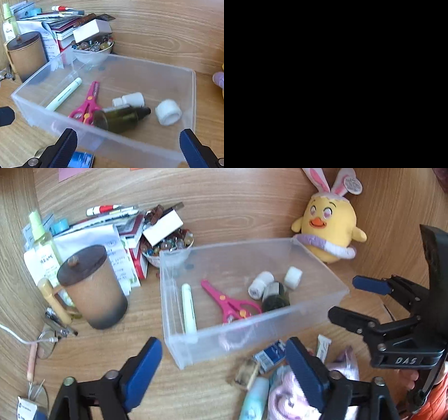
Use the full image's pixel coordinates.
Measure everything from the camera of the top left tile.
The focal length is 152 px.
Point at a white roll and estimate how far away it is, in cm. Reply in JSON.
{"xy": [168, 112], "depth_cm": 21.8}
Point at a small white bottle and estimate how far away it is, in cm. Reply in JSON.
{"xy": [130, 100], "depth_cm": 24.9}
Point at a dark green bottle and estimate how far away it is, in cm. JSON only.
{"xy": [121, 117], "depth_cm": 21.4}
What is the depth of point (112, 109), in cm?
21.6
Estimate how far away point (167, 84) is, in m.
0.27
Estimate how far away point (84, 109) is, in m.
0.25
